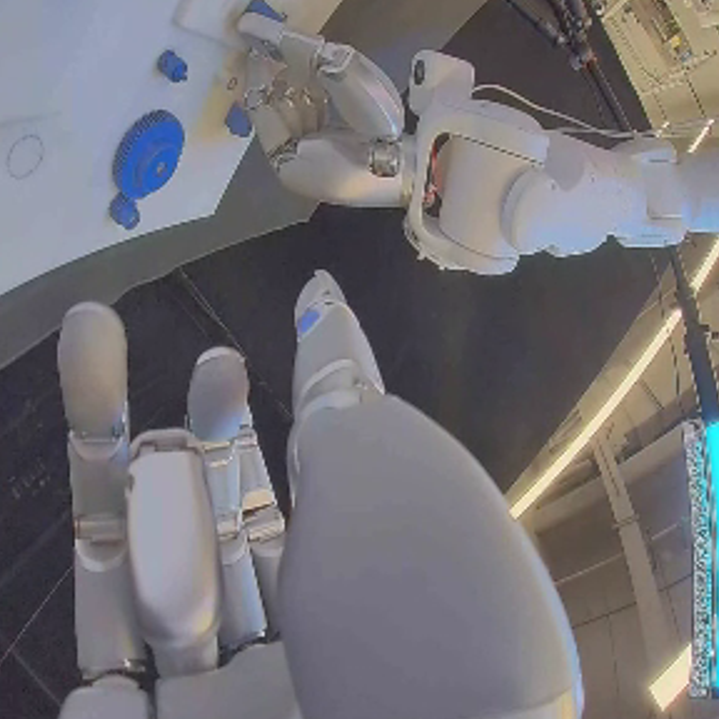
Q1. Give the 3D distance separating the spot at x=73, y=268 and the spot at x=178, y=76.
A1. 0.5 feet

Q2. Okay, how far behind the spot at x=73, y=268 does the spot at x=612, y=637 sit?
A2. 5.3 feet

Q3. Taking depth into account, what's the distance between the spot at x=630, y=453 and the spot at x=612, y=637?
A3. 4.3 feet

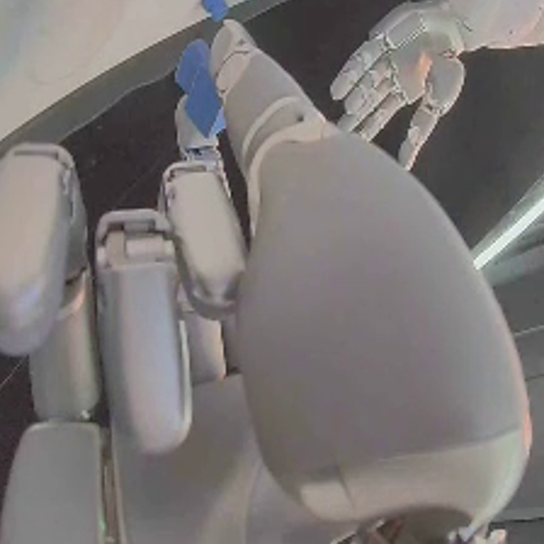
Q4. Give the 3D distance separating the spot at x=533, y=144 and the spot at x=537, y=236.
A4. 6.5 feet

Q5. Okay, how far behind the spot at x=8, y=27 does the spot at x=149, y=52 sit?
A5. 0.5 feet

Q6. Taking depth into account, what's the distance between the spot at x=491, y=110 and the spot at x=149, y=52?
A6. 4.0 feet

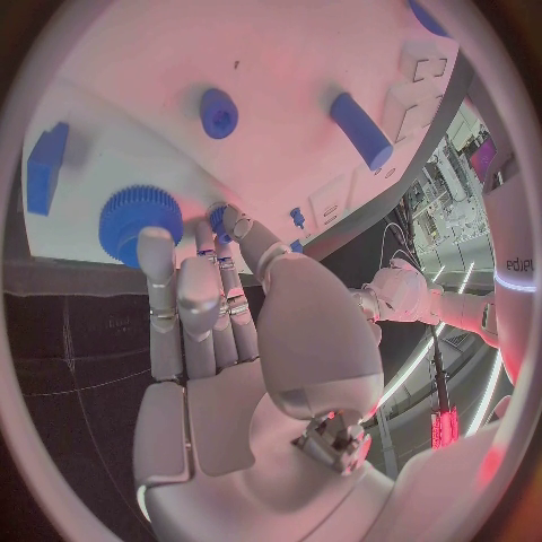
Q7. Give the 3D distance separating the spot at x=305, y=230 and the spot at x=198, y=203.
A7. 0.7 feet

Q8. Taking depth into account, what's the distance between the spot at x=209, y=207 and the spot at x=364, y=197?
A8. 0.9 feet

